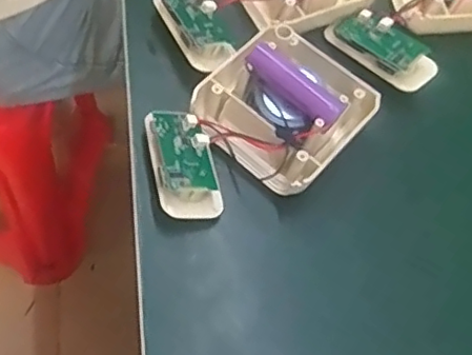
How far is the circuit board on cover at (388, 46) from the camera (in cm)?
42.9
